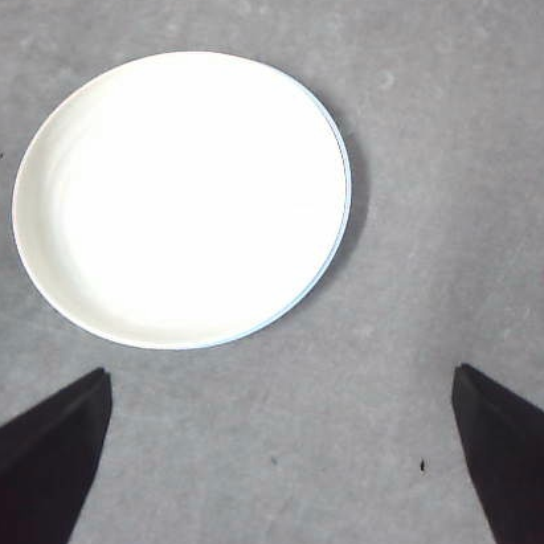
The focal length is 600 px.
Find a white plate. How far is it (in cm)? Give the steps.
Position in the image: (181, 195)
Edges: (13, 200), (348, 200)
Span in the image = 348 - 13 = 335 px
True span ~ 21.1 cm
Depth = focal length * true span / span in the image = 600 * 21.1 / 335 = 37.8 cm
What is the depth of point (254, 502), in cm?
32.9
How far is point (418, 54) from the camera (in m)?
0.416
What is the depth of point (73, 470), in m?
0.104
